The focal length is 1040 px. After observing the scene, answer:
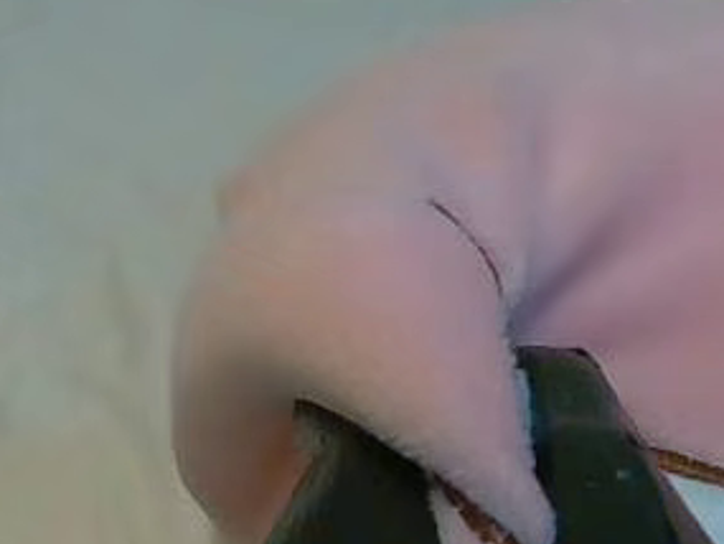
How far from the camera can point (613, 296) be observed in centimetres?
10.8

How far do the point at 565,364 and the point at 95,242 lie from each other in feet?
1.797

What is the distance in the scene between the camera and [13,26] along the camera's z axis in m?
0.890

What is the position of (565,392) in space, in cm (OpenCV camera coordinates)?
(1.5, 0.9, 7.8)

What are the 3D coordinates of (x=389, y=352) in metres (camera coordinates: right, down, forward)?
(0.002, 0.006, 0.072)

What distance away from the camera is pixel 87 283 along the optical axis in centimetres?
56.5

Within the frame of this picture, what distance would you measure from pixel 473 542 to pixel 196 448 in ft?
0.150

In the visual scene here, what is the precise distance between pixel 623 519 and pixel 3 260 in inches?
22.20

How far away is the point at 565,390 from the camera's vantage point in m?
0.078

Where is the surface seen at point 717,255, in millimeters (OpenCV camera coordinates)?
(39, -2, 112)

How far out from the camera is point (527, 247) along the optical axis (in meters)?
0.103

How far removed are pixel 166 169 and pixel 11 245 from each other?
12.0 centimetres

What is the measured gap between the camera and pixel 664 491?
68 mm

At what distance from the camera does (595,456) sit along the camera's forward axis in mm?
70

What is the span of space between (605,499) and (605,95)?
6.6 cm

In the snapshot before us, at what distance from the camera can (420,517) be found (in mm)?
65

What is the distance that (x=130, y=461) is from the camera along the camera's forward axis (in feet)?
1.456
